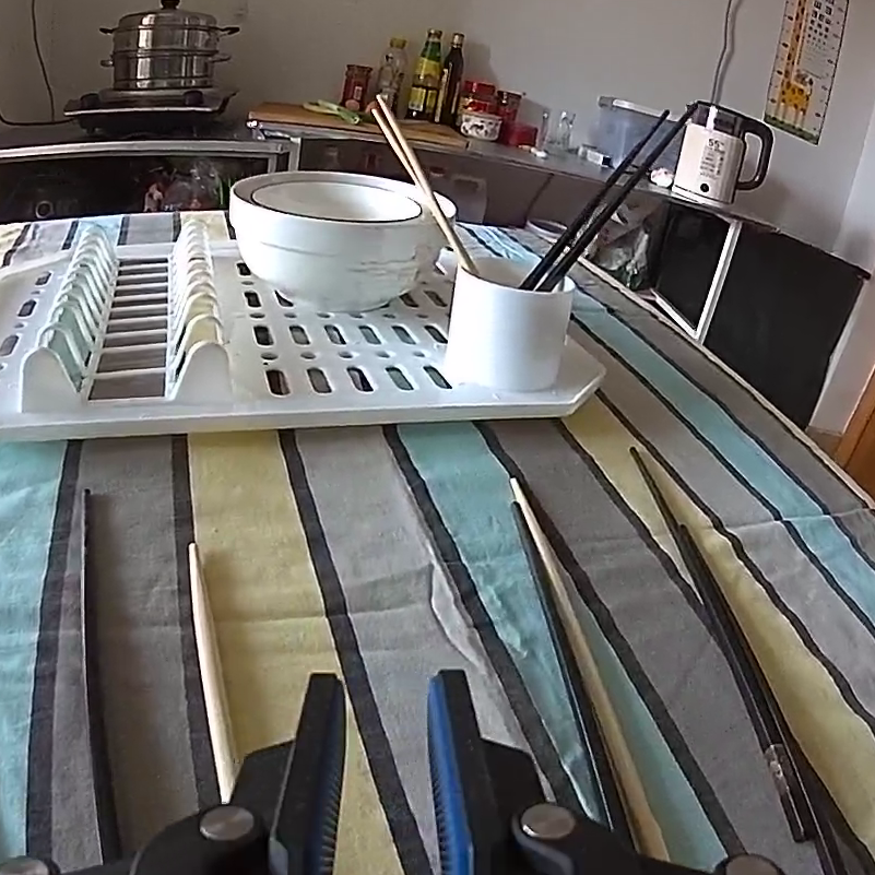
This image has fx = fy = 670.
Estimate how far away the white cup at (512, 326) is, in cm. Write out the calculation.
Actual size ≈ 6.5 cm
Edges: (450, 317), (566, 334)
Size in the image = √((566 - 450)² + (334 - 317)²) = 117 px
Distance from the camera = focal length × actual size / size in the image = 670 × 6.5 / 117 = 37.2 cm
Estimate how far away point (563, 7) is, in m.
1.30
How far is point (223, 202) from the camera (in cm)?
122.1
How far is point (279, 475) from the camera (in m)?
0.29
